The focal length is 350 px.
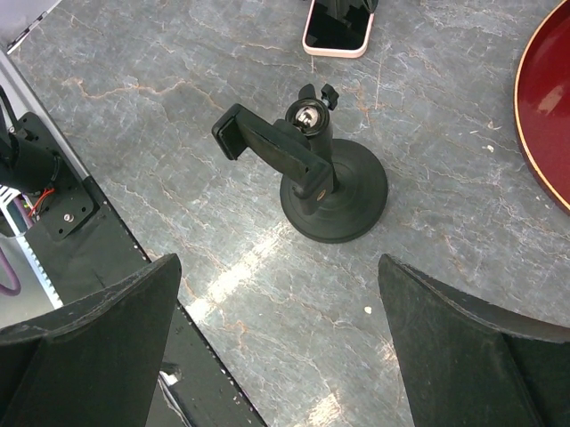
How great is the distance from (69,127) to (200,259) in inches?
11.01

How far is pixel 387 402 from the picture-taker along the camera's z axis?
32.0 cm

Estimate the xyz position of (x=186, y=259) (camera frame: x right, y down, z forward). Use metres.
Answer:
(-0.110, 0.051, 0.396)

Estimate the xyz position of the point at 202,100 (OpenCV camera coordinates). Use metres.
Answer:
(-0.102, -0.144, 0.437)

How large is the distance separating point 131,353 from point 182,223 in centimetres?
31.6

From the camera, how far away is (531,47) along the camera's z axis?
13.23 inches

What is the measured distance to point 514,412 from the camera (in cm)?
6.6

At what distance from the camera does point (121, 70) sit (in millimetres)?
478

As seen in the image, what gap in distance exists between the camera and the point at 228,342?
14.38 inches

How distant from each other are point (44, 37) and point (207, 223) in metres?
0.42

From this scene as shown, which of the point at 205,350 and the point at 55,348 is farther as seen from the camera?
the point at 205,350

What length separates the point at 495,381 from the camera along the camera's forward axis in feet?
0.22

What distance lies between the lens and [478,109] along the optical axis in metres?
0.36

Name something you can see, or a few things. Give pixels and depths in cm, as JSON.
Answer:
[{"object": "stand", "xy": [321, 173], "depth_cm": 18.1}]

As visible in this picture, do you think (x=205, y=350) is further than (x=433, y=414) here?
Yes

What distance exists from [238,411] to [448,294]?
31.8 cm

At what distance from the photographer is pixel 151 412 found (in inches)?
14.25

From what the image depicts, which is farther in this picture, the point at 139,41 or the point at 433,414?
the point at 139,41
